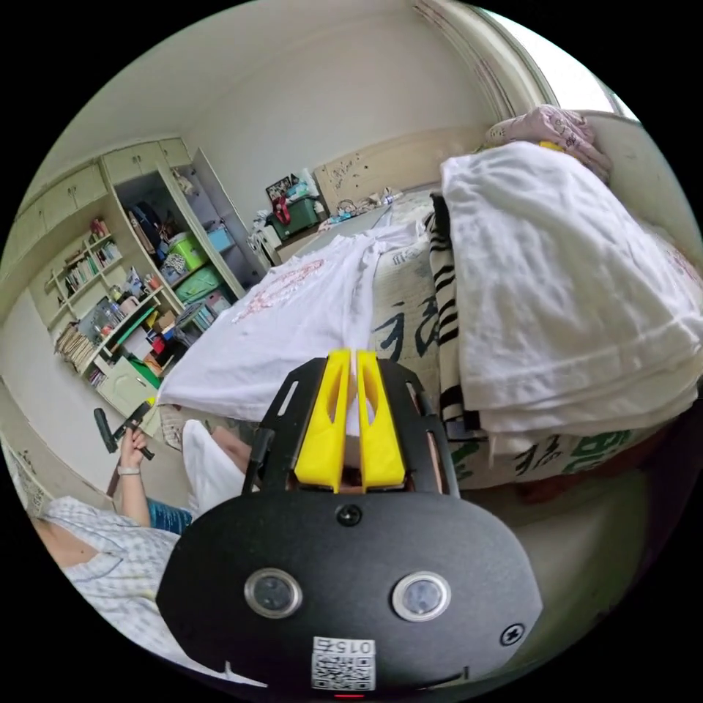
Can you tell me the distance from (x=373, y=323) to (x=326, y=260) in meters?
0.410

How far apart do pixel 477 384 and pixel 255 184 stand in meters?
3.071

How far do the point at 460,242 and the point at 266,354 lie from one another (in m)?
0.287

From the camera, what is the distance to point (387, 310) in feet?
0.925

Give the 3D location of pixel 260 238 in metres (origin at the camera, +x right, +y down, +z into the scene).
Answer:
(-1.008, -1.306, 1.944)

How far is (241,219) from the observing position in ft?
7.227

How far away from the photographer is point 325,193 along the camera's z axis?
75.39 inches

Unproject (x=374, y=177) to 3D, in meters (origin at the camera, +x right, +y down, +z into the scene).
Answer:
(0.240, -1.933, 1.742)

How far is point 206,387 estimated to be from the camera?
31.2 centimetres

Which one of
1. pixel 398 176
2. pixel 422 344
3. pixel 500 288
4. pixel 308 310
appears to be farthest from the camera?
pixel 398 176

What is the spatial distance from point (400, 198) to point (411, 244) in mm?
1539

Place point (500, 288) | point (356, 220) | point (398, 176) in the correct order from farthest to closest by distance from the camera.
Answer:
point (398, 176) > point (356, 220) > point (500, 288)

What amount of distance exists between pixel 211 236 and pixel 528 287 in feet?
10.667

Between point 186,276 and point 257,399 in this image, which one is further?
point 186,276

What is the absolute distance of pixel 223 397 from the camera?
0.269 meters

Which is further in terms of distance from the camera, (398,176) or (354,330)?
(398,176)

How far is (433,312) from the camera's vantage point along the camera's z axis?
0.768 feet

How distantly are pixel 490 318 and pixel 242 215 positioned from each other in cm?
317.3

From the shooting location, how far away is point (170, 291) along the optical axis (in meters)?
1.662

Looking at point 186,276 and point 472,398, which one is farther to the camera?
point 186,276

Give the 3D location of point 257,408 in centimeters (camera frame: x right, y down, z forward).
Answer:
(-11.7, 6.2, 23.8)

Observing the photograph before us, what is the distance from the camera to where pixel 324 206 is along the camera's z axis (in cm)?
201.3

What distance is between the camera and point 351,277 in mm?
413
